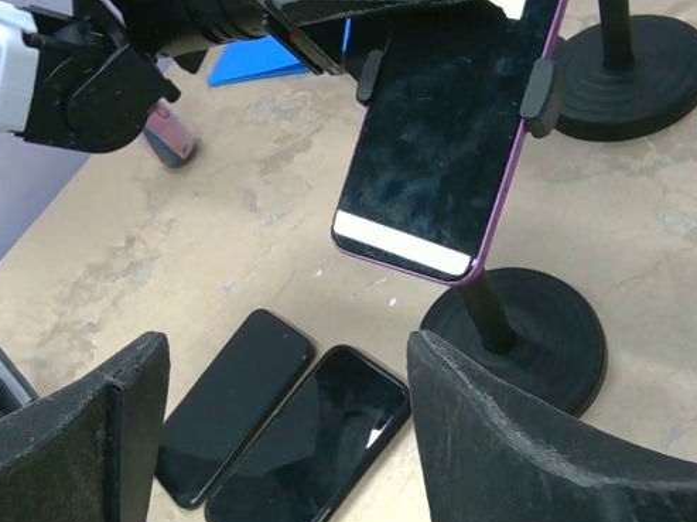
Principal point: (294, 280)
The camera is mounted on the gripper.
Determine the 3D coordinates of the purple-edged phone in the camera frame, defined as x right, y down, z forward, and express them in cm.
6.1, -6.3, 25.3

